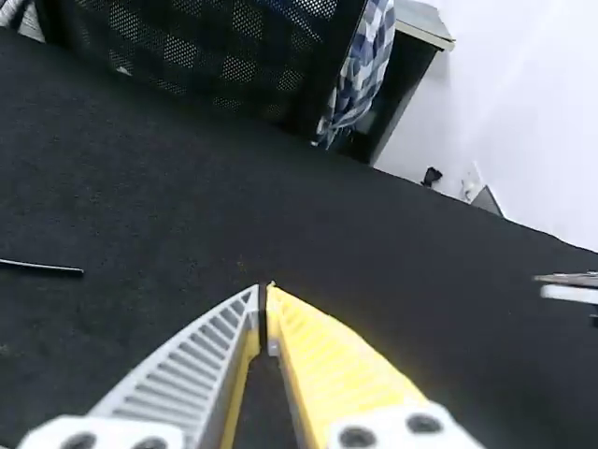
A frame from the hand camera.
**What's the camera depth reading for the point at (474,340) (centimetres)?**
About 31.1 cm

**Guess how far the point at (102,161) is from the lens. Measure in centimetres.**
About 31.4 cm

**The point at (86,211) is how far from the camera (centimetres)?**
About 27.4 cm

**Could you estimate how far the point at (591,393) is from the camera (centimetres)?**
About 31.4 cm

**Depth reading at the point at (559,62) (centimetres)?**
About 117.6 cm

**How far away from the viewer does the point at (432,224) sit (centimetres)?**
About 41.1 cm

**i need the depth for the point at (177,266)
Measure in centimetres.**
About 26.7 cm

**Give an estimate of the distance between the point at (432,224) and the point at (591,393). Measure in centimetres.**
About 18.1 cm

